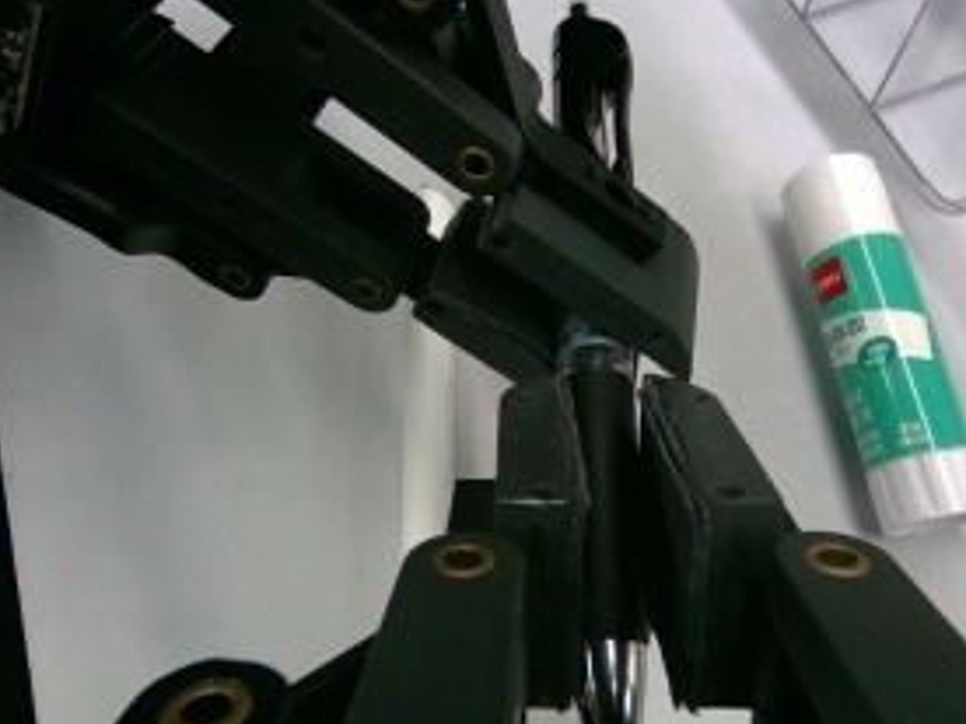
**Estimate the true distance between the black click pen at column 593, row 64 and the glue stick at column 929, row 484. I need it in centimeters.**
A straight line from the black click pen at column 593, row 64 to the glue stick at column 929, row 484 would be 11.5 cm long.

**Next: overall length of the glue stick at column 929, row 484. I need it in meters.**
Tip to tip, the glue stick at column 929, row 484 measures about 0.095 m.

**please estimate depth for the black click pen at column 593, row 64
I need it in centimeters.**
The camera sees the black click pen at column 593, row 64 at a depth of 13.2 cm.

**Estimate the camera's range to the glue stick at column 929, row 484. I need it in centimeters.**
Relative to the camera, the glue stick at column 929, row 484 sits at a depth of 16.7 cm.

